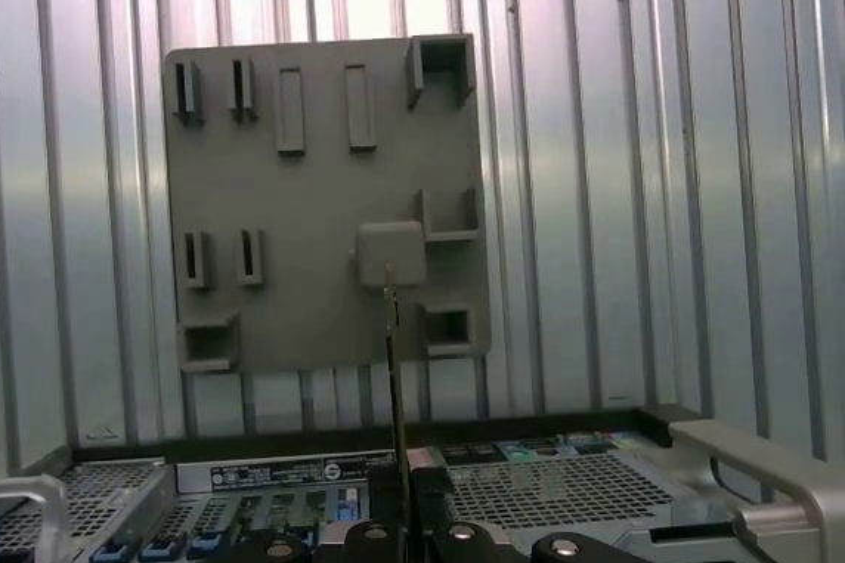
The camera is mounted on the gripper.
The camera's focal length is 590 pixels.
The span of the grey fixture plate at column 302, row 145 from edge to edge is 201 mm.
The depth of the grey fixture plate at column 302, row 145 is 380 mm.
